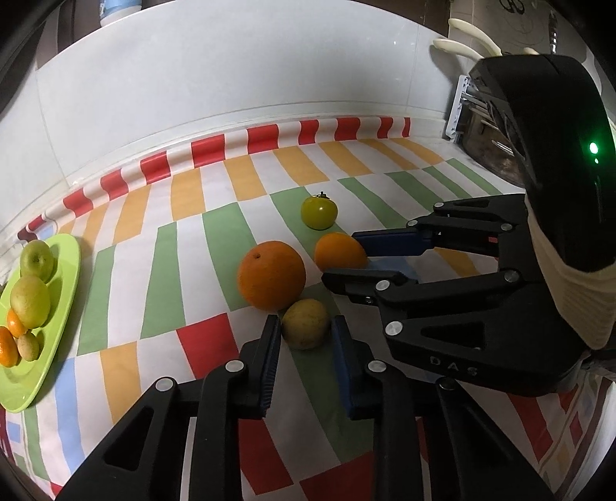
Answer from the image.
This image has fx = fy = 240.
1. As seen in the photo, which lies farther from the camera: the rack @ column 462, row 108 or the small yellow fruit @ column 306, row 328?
the rack
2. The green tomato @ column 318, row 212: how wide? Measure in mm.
approx. 31 mm
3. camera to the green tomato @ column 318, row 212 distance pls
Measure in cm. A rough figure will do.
approx. 18 cm
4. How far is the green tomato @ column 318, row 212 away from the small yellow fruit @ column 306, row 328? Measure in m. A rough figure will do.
approx. 0.10 m
